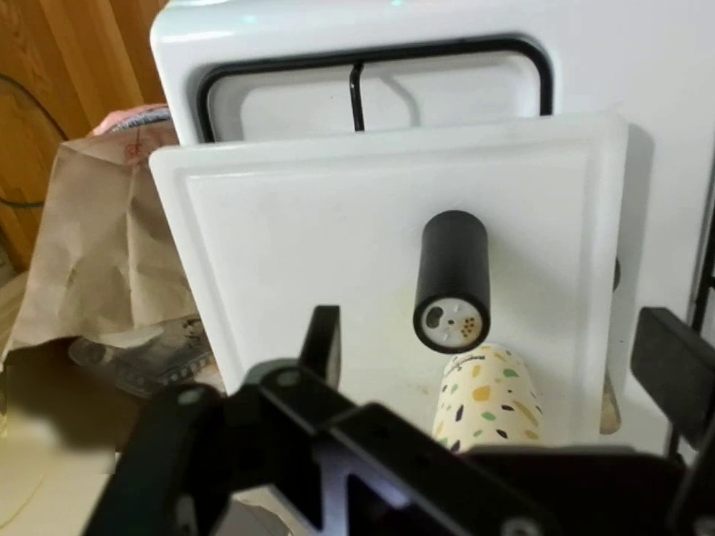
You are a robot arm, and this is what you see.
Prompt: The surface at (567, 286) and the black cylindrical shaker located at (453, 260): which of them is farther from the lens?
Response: surface at (567, 286)

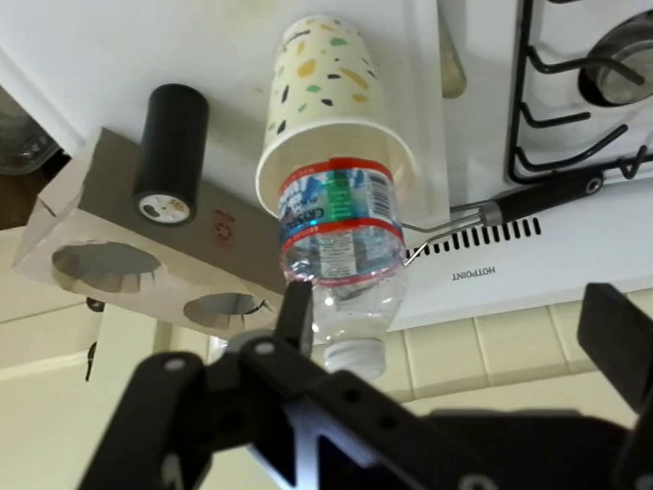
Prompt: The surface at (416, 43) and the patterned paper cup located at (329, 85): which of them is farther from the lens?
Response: surface at (416, 43)

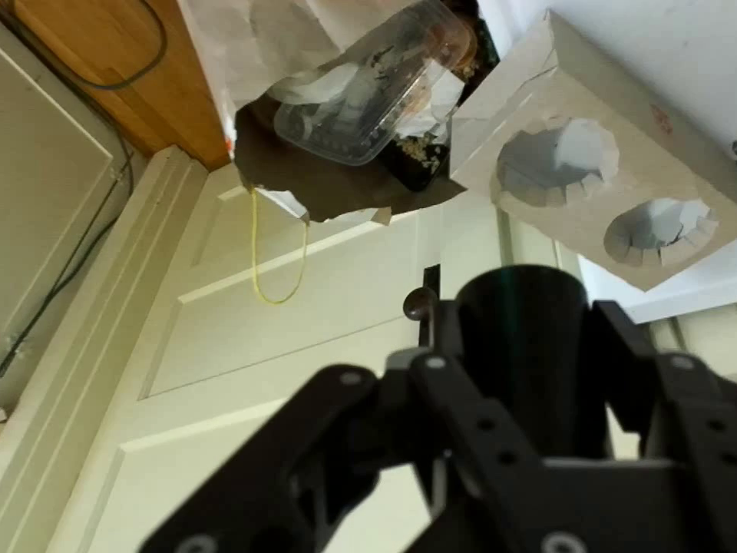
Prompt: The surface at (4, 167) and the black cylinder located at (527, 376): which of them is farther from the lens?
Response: surface at (4, 167)

